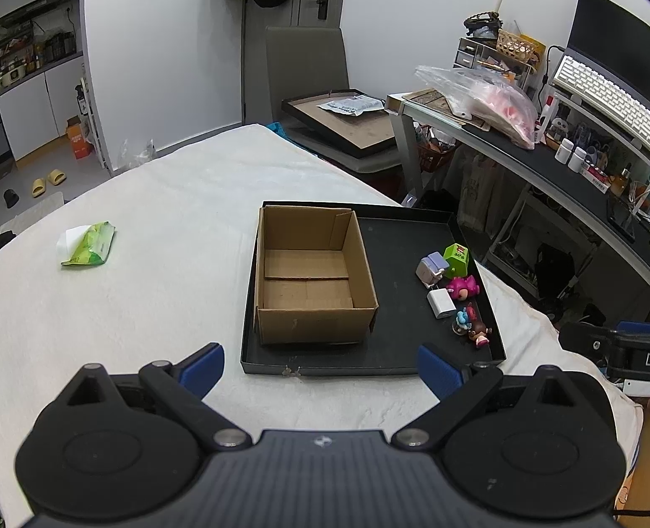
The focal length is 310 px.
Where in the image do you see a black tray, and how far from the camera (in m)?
(392,357), 0.440 m

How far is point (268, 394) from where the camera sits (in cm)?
38.6

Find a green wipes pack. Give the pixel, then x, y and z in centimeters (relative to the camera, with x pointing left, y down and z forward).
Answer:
(90, 244), at (45.0, -4.1, 47.6)

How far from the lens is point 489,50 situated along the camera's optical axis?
0.603 metres

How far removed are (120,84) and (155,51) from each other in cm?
25.1

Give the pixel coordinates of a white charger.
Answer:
[441,303]

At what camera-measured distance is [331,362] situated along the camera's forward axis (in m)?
0.425

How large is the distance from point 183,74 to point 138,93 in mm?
278

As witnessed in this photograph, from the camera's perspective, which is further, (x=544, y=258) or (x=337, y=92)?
(x=337, y=92)

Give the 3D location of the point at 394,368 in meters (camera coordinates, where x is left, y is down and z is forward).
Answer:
(-0.096, 0.142, 0.405)

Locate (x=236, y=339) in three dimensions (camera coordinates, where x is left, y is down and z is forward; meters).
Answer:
(0.129, 0.108, 0.431)

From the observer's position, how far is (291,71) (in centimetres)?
95.8

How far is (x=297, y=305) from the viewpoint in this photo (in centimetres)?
47.4

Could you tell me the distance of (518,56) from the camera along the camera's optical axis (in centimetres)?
55.6

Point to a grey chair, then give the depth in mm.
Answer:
(321, 72), 1044 mm

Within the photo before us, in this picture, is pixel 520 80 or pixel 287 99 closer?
pixel 520 80

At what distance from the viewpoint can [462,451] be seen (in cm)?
5.1

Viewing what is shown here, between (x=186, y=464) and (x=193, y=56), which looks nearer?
(x=186, y=464)

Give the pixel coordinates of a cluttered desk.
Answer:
(535,152)

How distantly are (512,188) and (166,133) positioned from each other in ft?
5.580

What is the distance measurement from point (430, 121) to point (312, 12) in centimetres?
100.9

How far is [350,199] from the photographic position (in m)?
0.685

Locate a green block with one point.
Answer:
(457,258)
